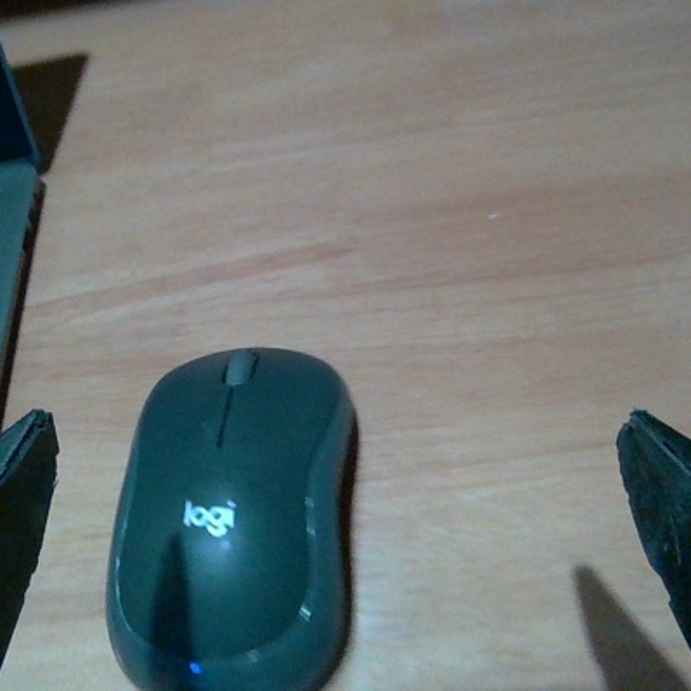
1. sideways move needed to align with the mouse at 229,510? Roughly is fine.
2cm left
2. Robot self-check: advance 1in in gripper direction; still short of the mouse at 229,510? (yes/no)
Yes
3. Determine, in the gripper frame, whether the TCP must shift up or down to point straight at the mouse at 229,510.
Down
